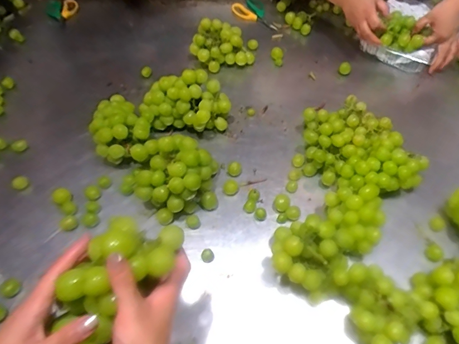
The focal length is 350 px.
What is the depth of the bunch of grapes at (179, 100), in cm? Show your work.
Opposite edges: (139, 105), (231, 105)
True size ≈ 18.5 cm
Apparent size = 231 − 139 = 92 px
Distance = focal length × true size / apparent size = 350 × 18.5 / 92 = 70.4 cm
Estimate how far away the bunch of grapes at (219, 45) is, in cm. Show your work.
Opposite edges: (189, 46), (257, 46)
True size ≈ 16.4 cm
Apparent size = 257 − 189 = 68 px
Distance = focal length × true size / apparent size = 350 × 16.4 / 68 = 84.4 cm
